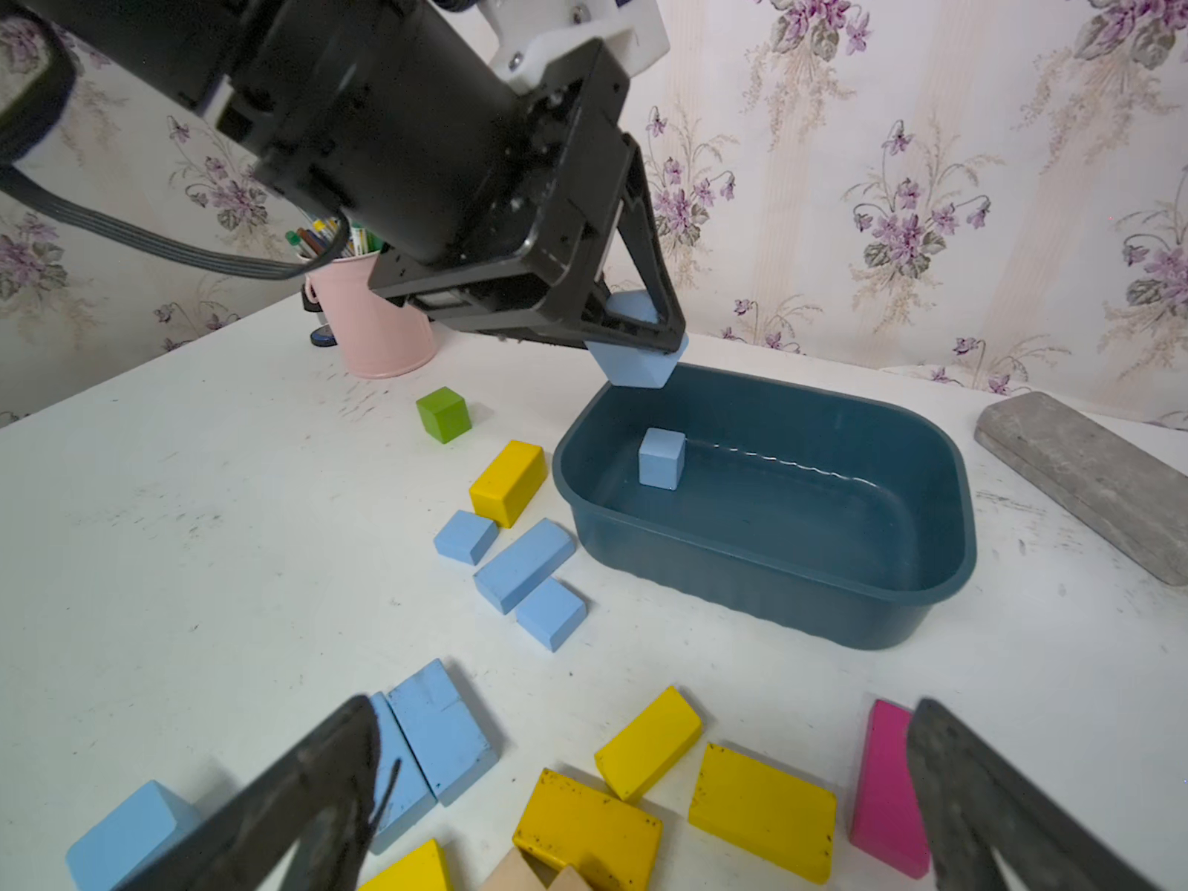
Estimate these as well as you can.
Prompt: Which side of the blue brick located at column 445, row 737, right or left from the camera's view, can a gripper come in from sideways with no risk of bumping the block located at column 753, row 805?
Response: left

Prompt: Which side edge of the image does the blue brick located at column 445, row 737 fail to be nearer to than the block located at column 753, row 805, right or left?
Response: right

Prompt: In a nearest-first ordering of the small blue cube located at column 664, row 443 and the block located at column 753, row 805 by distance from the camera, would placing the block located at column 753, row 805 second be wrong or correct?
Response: wrong

